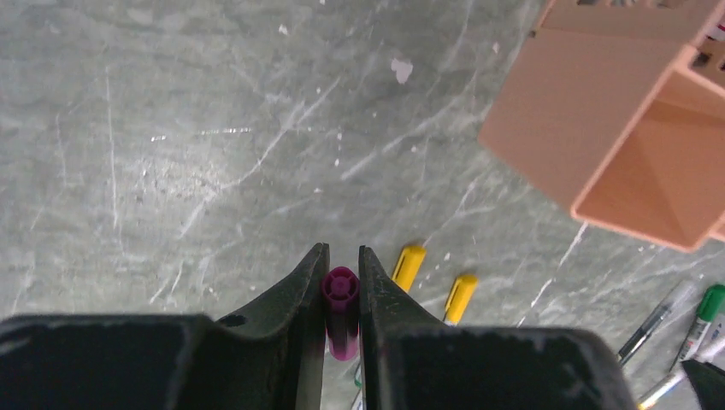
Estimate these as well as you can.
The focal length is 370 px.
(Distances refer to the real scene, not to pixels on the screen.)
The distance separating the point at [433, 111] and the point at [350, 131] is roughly 1.9 in.
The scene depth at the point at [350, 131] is 8.2 in.
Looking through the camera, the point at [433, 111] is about 8.3 in away.
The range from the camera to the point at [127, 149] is 7.5 in.
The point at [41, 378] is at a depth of 1.2 in.
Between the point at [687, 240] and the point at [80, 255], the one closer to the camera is the point at [687, 240].
